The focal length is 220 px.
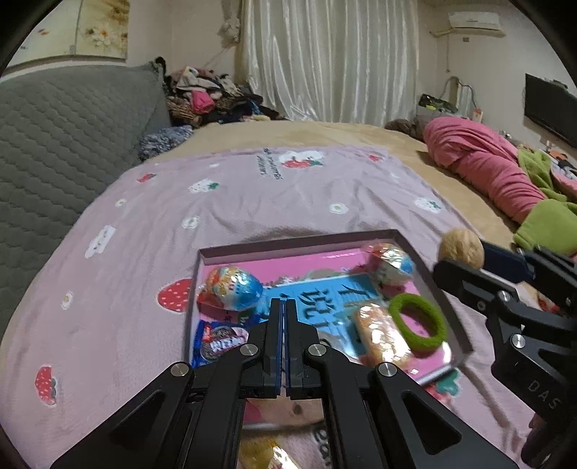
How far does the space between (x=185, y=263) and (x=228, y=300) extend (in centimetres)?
12.3

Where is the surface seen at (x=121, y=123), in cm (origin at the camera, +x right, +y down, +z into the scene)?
(-72.4, -54.9, 67.3)

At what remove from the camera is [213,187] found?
1.571 feet

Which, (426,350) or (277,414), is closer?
(277,414)

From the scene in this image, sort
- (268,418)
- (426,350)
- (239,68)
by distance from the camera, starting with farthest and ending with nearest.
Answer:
(239,68) → (426,350) → (268,418)

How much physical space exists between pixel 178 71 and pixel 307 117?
53.41 inches

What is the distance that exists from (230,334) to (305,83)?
242.0 centimetres

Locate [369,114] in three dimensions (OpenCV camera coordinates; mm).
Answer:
(1014, -1587, 2200)

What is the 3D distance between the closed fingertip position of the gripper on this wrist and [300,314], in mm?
129

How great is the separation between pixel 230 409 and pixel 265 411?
12.1 centimetres

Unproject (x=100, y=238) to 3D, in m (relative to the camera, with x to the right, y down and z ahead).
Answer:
(-0.376, -0.018, 0.341)

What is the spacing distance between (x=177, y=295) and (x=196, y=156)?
23.10 inches

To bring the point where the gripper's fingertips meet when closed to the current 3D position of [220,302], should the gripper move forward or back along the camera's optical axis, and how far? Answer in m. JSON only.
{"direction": "forward", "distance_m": 0.097}

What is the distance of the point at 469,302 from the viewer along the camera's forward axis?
82mm

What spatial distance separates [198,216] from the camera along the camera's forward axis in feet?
1.273

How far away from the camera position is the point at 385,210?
404 millimetres

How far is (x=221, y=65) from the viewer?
1.688 meters

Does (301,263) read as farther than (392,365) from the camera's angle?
Yes

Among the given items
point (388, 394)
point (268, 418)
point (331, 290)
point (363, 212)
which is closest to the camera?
point (388, 394)

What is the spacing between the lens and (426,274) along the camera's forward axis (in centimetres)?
26.1

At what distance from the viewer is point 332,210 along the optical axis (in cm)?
40.0

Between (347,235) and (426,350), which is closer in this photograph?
(426,350)

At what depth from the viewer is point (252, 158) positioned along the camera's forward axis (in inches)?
24.76

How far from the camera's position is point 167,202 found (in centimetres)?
43.1

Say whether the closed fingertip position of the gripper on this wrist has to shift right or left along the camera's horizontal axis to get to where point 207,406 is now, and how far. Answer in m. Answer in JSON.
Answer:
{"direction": "left", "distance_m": 0.022}

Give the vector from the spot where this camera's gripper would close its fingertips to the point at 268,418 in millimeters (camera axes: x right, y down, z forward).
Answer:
(-15, 122, 29)
